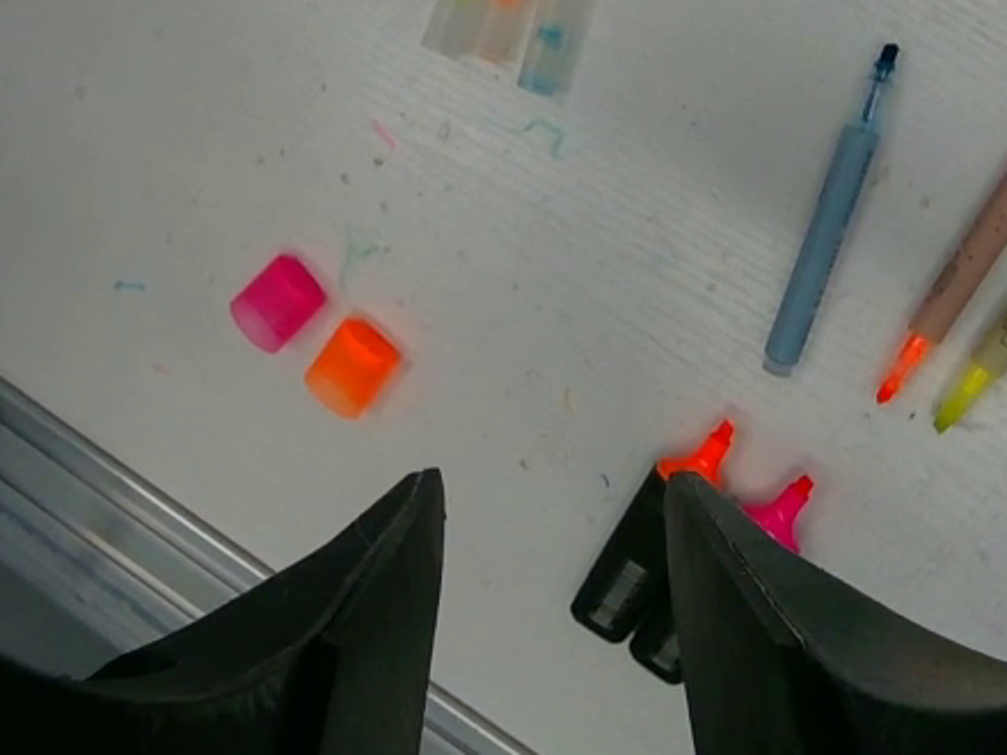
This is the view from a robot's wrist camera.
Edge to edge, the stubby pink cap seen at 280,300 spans 4 centimetres.
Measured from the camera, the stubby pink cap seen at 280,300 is 34 centimetres away.
